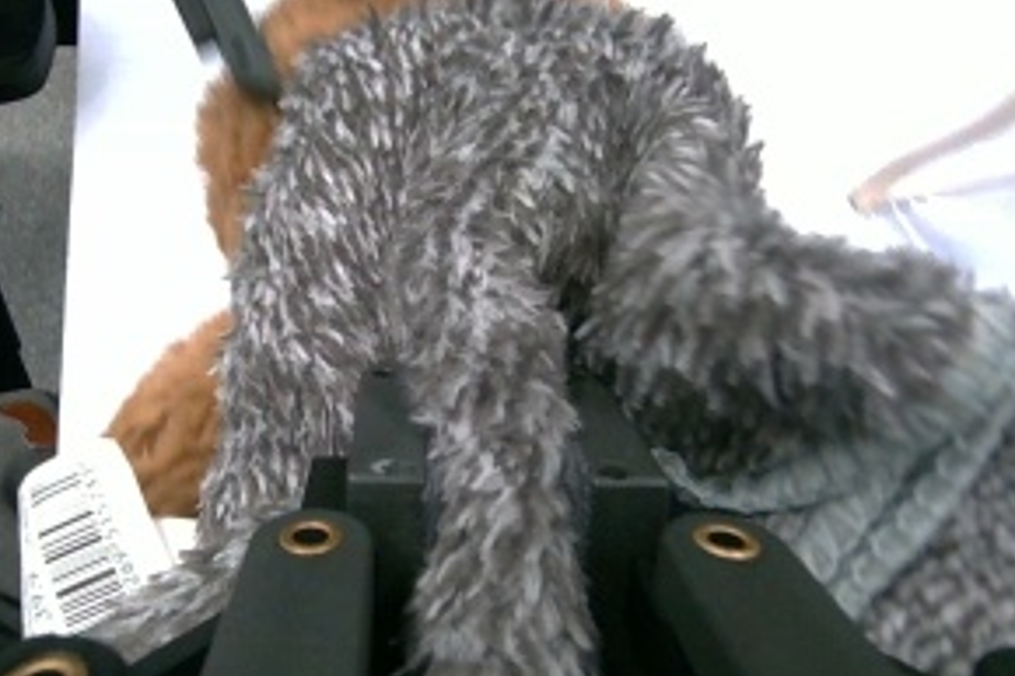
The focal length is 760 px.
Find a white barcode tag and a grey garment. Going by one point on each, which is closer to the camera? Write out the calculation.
White barcode tag: pixel (85, 534), depth ≈ 23.8 cm
Grey garment: pixel (481, 239), depth ≈ 9.2 cm
Depths: 9.2 < 23.8
Closer: grey garment
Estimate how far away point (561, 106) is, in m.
0.11
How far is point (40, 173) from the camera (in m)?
1.32
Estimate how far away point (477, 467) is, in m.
0.08
